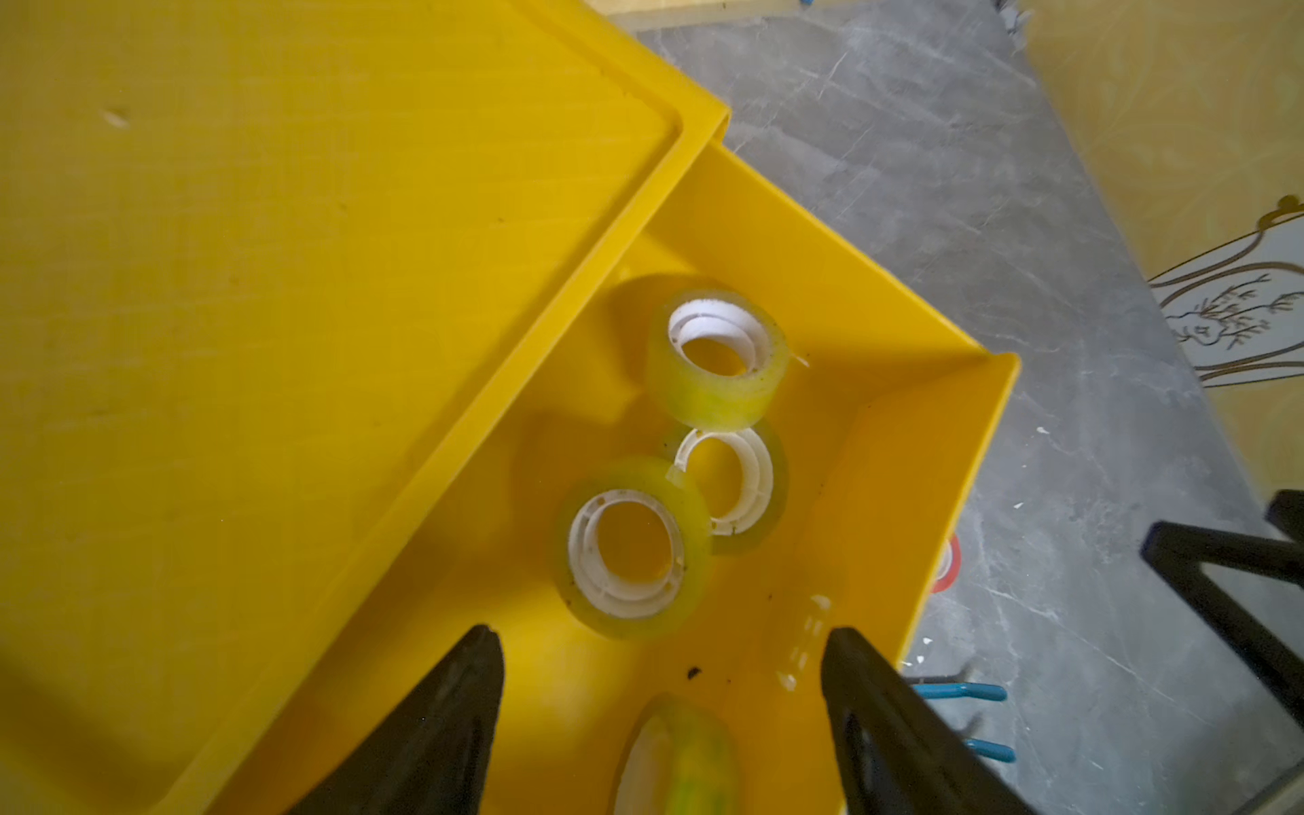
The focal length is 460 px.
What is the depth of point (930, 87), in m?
0.453
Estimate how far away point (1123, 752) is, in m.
0.332
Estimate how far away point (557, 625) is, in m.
0.148
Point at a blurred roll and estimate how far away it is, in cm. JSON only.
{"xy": [677, 754], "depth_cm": 12.7}
